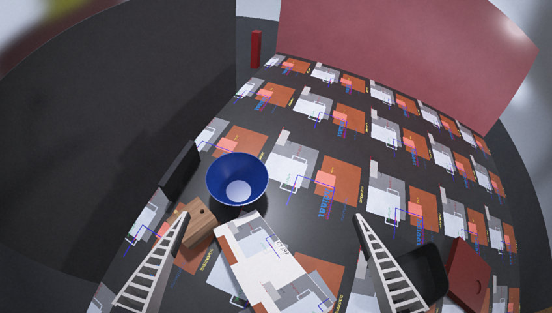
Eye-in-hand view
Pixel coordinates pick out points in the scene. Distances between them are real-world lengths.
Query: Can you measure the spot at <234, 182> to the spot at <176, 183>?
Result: 0.122 meters.
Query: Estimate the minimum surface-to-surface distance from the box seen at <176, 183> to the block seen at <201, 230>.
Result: 0.052 meters.
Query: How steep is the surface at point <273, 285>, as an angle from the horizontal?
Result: 23°.
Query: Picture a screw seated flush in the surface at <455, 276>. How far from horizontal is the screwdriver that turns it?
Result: 90°.
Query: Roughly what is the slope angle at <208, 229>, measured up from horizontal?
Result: 90°.
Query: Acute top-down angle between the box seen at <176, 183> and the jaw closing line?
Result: 73°.
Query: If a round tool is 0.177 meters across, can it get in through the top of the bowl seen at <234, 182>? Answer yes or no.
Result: No.
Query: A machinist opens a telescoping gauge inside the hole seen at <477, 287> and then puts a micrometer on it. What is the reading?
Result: 0.038 meters.
